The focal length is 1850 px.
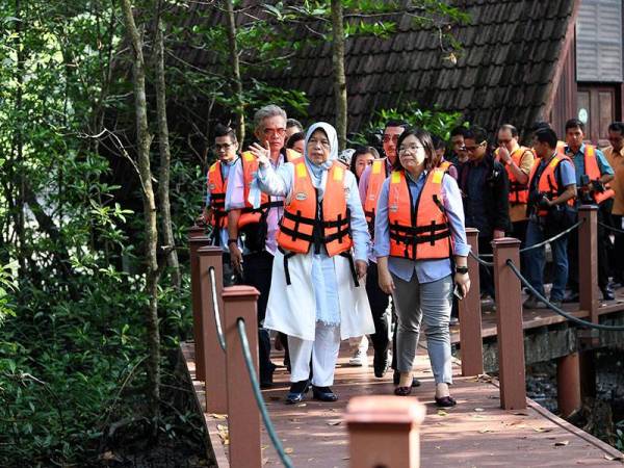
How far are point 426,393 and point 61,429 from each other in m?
5.02

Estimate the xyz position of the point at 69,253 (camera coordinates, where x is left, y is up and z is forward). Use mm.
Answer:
(3084, -244, 23458)

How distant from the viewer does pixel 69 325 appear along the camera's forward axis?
20804 millimetres

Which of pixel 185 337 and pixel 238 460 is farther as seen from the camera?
pixel 185 337

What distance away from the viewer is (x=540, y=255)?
64.4ft

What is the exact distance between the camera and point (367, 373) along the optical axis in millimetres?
14810

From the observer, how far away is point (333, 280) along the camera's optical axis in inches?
510

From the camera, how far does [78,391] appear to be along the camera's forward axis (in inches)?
718

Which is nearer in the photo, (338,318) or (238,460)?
(238,460)

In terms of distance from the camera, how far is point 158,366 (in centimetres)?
1714

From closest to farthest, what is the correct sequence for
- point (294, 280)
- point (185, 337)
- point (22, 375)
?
1. point (294, 280)
2. point (22, 375)
3. point (185, 337)

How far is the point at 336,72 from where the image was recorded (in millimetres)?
19488

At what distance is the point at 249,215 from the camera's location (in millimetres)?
14203

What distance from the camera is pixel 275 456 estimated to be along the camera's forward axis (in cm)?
1114

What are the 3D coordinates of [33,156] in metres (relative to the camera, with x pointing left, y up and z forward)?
(3.18, 0.89, 21.14)

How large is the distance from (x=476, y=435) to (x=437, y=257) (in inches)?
56.7

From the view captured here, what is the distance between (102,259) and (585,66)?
9252 millimetres

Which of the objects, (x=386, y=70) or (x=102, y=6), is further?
(x=386, y=70)

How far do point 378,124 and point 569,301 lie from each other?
167 inches

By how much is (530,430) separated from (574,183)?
26.1 ft

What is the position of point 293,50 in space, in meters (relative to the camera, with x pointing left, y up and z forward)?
(0.27, 2.70, 27.21)

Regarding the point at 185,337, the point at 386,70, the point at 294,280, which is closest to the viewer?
the point at 294,280

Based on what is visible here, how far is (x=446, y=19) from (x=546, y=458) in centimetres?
1661
